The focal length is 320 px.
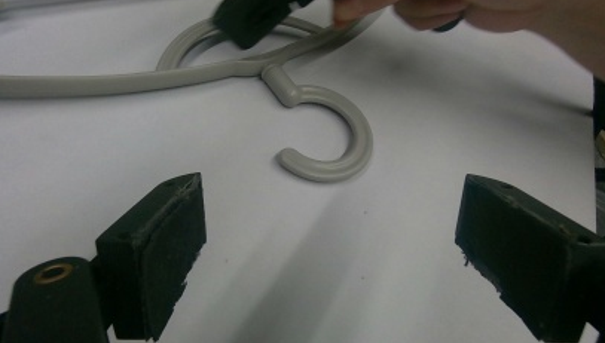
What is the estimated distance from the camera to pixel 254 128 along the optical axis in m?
0.182

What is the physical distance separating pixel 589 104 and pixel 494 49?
0.095m

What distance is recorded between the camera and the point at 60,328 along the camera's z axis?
4.7 centimetres

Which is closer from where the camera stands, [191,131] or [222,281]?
[222,281]

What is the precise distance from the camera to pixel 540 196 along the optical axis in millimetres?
208

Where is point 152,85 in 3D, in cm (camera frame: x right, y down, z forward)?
(-8.3, -4.7, 17.7)

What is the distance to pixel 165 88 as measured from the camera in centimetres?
18.3

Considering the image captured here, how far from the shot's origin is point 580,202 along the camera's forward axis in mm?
214

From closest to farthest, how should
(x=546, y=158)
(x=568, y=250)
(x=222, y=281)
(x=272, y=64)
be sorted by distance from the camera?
(x=568, y=250) < (x=222, y=281) < (x=272, y=64) < (x=546, y=158)

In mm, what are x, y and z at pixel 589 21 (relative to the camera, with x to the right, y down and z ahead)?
(175, -91, 195)

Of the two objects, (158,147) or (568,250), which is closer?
(568,250)

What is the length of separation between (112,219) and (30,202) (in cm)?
3.3

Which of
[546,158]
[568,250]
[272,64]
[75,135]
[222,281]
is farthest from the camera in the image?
[546,158]

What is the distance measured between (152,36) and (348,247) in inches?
6.96

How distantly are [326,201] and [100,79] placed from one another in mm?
134

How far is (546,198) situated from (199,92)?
0.750 feet

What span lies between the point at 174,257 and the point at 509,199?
0.267 feet

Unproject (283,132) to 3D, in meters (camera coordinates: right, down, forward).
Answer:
(-0.011, -0.022, 0.185)

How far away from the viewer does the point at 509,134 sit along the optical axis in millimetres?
236

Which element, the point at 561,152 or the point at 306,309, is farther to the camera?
the point at 561,152

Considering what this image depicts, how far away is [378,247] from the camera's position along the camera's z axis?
0.523ft

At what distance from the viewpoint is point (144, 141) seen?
0.528ft

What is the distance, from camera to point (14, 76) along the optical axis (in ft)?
0.533
